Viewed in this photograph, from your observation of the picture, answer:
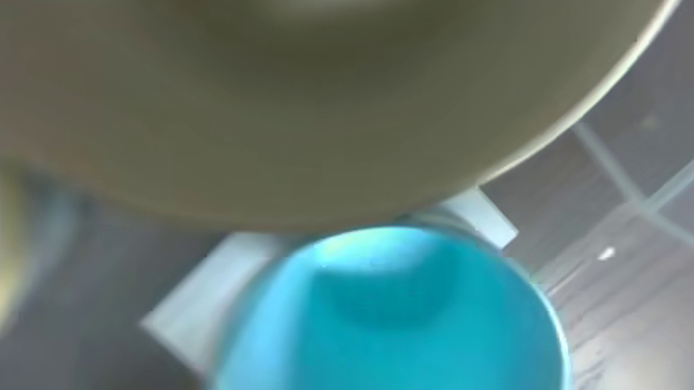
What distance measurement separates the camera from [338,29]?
0.560ft

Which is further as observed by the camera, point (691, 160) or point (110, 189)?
point (691, 160)

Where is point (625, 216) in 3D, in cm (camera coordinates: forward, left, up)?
(19.5, -10.6, -0.8)

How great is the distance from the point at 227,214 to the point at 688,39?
0.177 m

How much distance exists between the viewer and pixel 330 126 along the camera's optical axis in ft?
0.444

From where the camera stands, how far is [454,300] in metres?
0.194

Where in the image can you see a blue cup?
(387, 367)

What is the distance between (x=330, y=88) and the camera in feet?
0.501

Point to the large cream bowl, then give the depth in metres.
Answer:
[304, 51], 0.168 metres

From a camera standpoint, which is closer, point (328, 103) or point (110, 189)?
point (110, 189)

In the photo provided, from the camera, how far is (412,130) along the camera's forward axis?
4.92 inches

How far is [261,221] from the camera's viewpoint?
10.2cm

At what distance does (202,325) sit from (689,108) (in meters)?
0.200

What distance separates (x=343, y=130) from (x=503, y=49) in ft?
0.141

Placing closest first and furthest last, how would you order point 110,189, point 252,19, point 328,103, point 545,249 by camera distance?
point 110,189
point 328,103
point 252,19
point 545,249

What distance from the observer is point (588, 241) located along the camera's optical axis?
19.8 centimetres

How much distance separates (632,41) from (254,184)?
0.256 feet

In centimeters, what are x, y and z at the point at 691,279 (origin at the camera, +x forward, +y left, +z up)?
(19.6, -13.6, -3.3)

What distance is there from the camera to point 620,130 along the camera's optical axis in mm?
192
